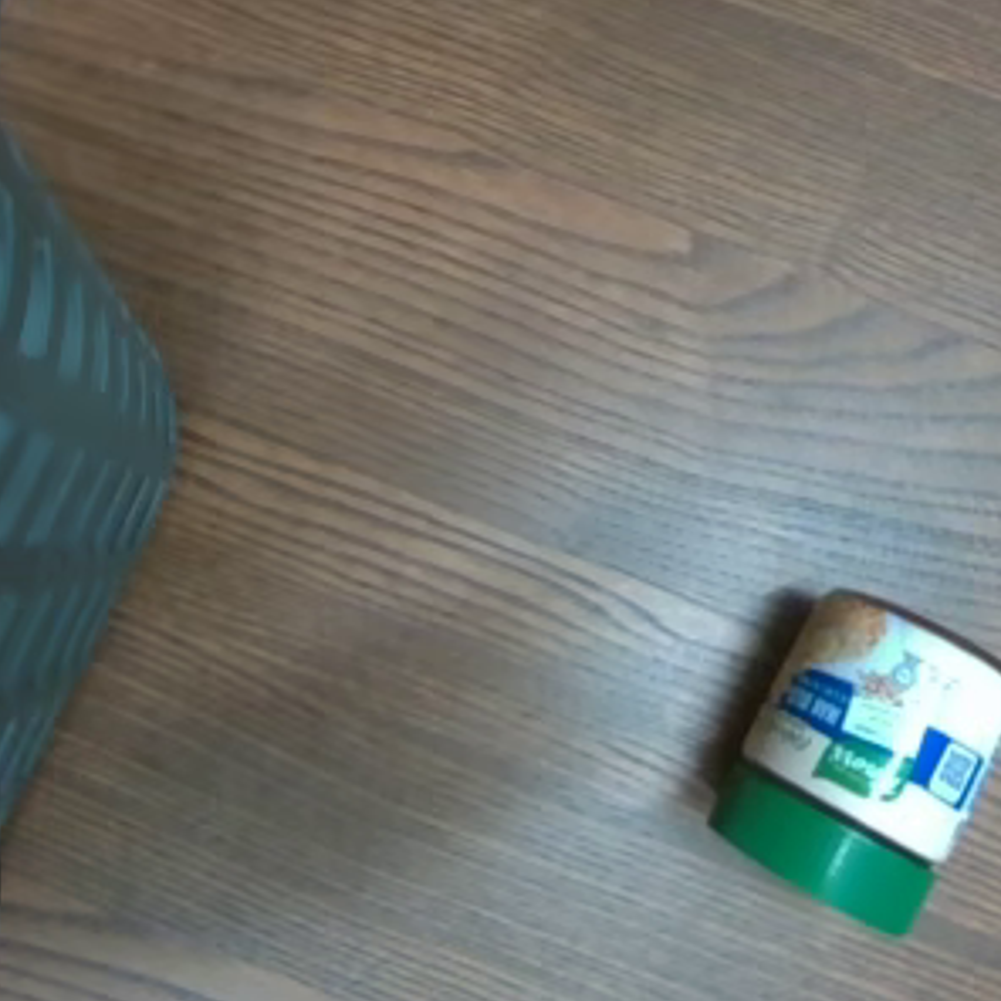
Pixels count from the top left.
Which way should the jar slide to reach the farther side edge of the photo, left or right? left
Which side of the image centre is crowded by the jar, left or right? right
